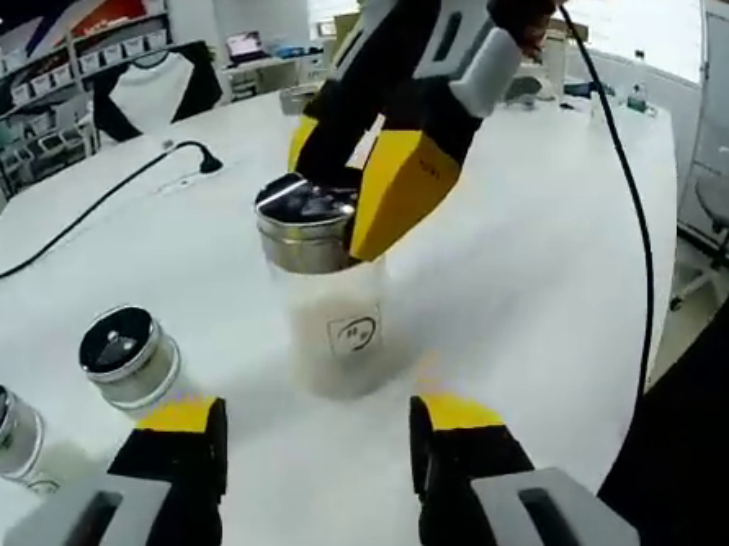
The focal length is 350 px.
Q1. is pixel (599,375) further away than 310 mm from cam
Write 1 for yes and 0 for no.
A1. 0

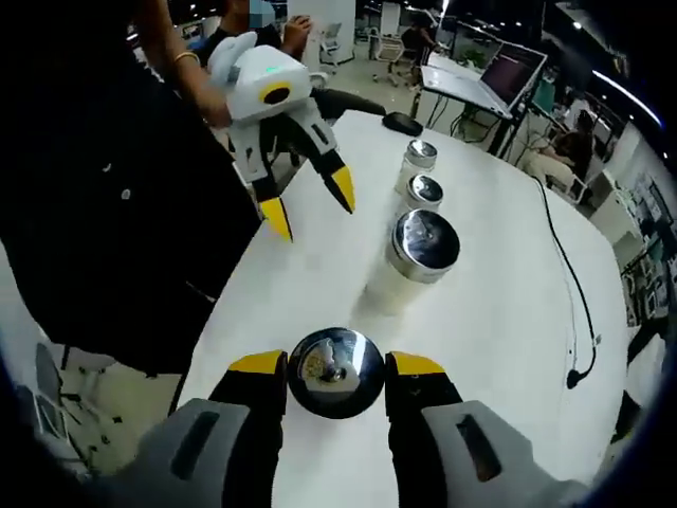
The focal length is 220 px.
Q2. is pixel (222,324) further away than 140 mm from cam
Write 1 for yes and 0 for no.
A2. 1

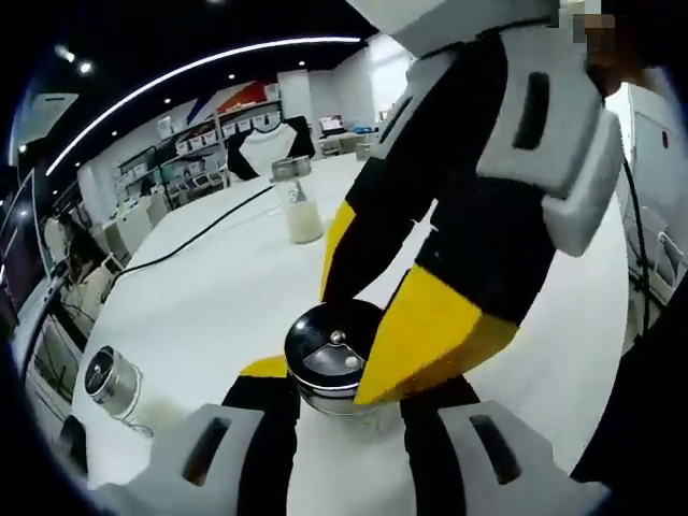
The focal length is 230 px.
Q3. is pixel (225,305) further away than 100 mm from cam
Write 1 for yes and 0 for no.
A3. 1

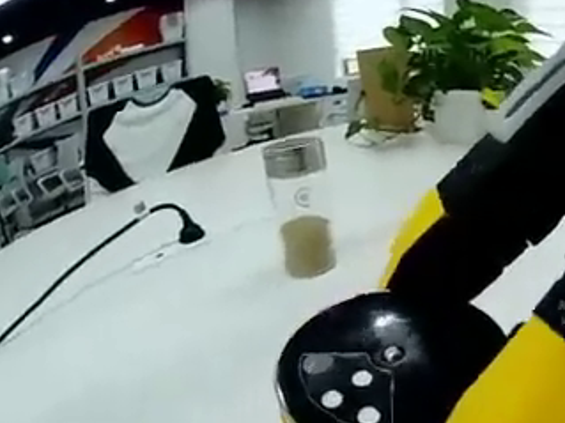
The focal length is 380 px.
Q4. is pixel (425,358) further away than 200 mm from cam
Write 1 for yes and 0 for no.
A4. 0

